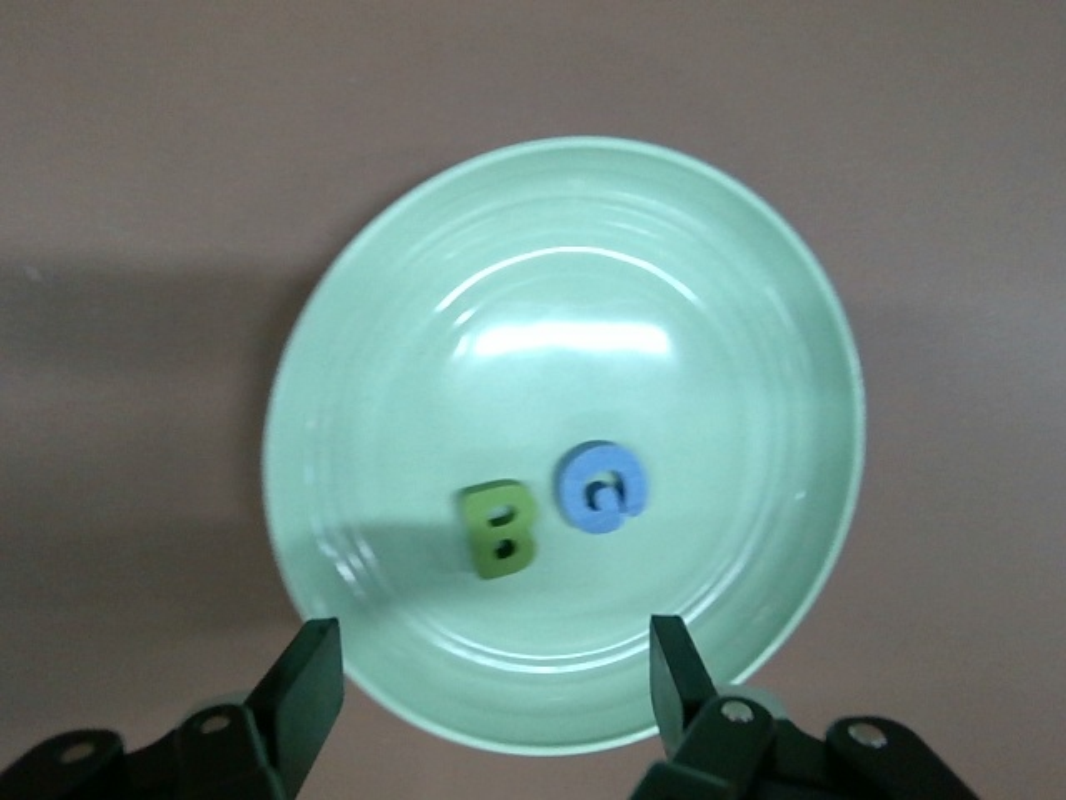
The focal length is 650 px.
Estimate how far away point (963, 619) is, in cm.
28.3
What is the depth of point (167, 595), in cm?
20.1
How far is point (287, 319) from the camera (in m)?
0.199
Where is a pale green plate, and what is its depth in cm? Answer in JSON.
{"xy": [733, 334], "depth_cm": 22.6}
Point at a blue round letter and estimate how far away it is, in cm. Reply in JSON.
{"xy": [600, 487], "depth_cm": 22.4}
